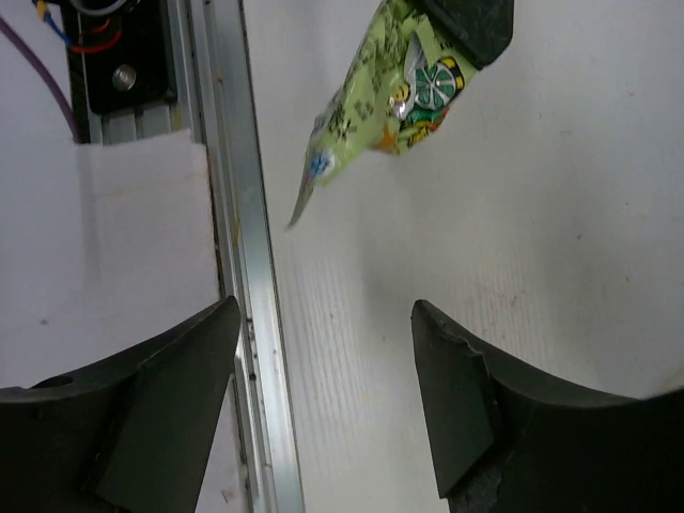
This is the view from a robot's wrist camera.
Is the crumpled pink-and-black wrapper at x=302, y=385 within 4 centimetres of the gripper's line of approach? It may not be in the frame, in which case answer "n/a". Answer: n/a
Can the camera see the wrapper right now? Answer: Yes
